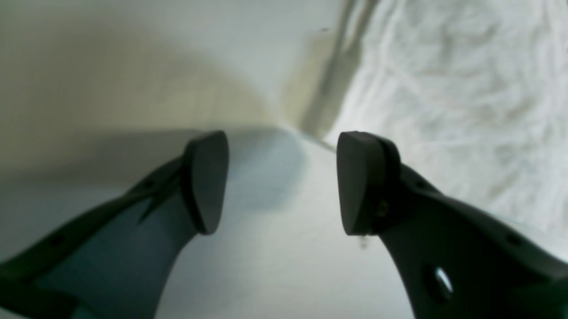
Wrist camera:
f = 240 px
1. What's the camera depth reading for the spot at (537,22)?
178 mm
2. Depth estimate for the spot at (499,95), please.
166 mm
3. Depth to the spot at (514,107), please.
169 mm
